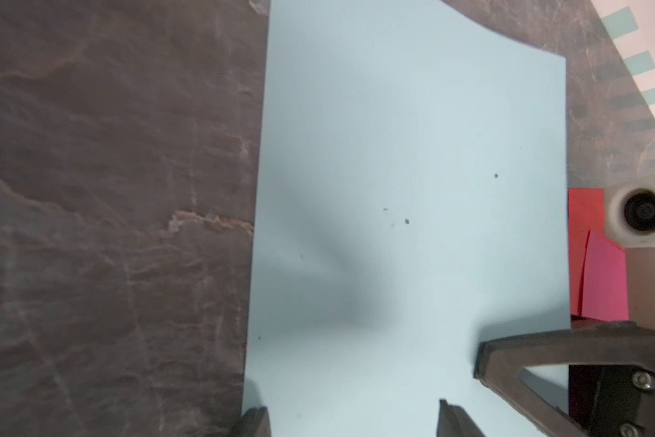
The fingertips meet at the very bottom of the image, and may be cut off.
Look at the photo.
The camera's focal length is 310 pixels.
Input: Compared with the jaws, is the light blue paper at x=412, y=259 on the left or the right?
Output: right
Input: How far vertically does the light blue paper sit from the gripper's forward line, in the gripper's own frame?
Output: up by 1 in
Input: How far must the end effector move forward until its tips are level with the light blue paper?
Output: ~2 in
